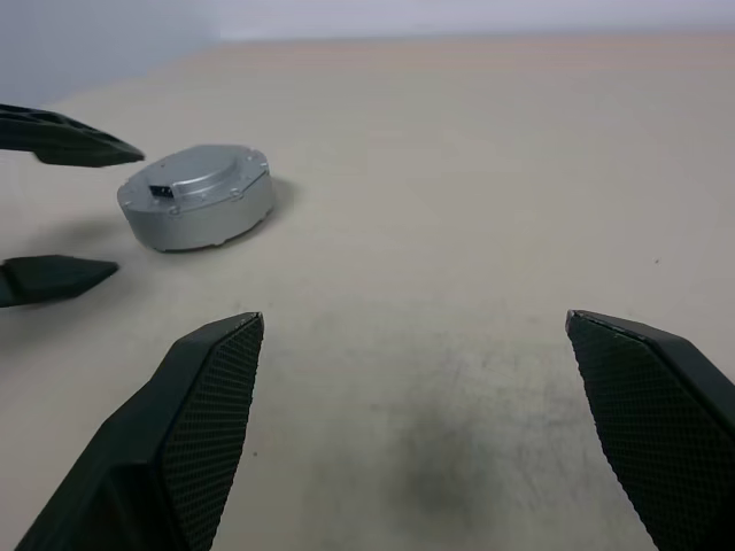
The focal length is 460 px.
Input: Distance to the motor located at (198,195) exceeds distance to pixel (458,434) by how much?
Output: 99 millimetres
Input: In this picture, how far from the camera is pixel (234,161)?
Output: 270 millimetres
Input: I wonder if pixel (357,295) is further away from the camera than pixel (663,425). Yes or no?
Output: Yes
Input: Check whether the distance from the camera to pixel (548,444) exceeds 91 millimetres. Yes or no?
Output: Yes
Input: distance camera pixel (376,502)
Output: 139 millimetres
Input: How far from the camera would you say pixel (206,496) is?
Output: 69 millimetres
Input: If you measured straight from pixel (357,295) to the motor located at (198,195) with a ruler, what would you get?
Output: 112 millimetres
